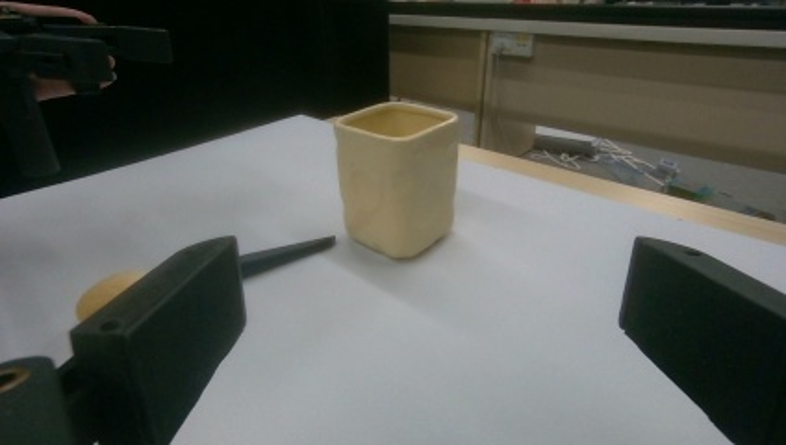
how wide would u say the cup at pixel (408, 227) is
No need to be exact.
About 9 centimeters
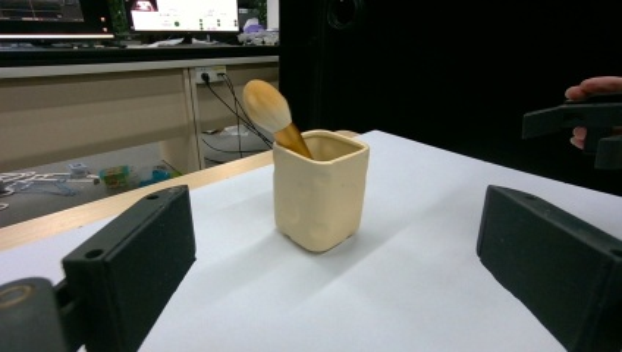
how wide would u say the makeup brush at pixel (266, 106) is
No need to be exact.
About 3 centimeters
